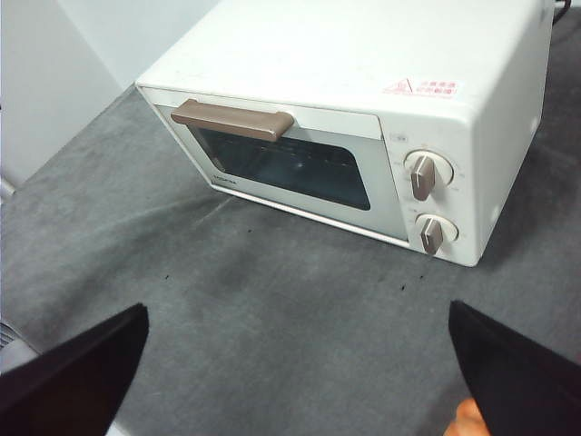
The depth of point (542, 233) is 40 cm.
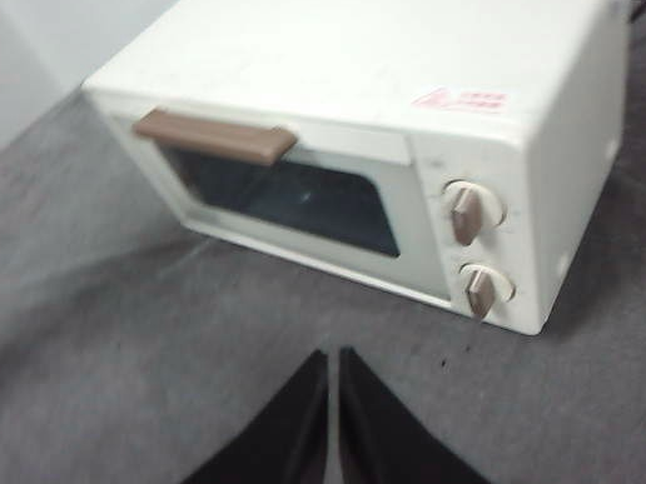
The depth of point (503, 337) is 42 cm.
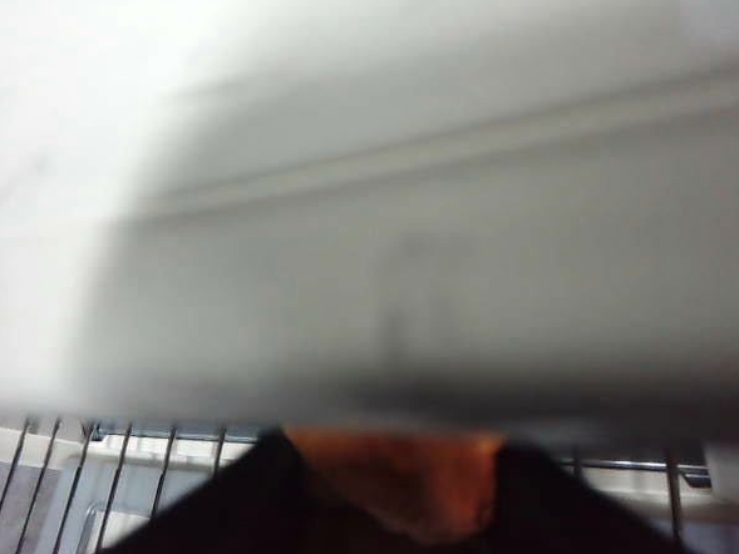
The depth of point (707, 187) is 6 cm.
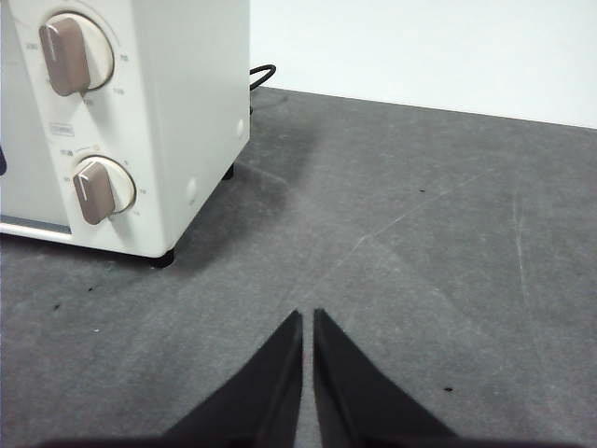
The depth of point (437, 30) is 61 cm.
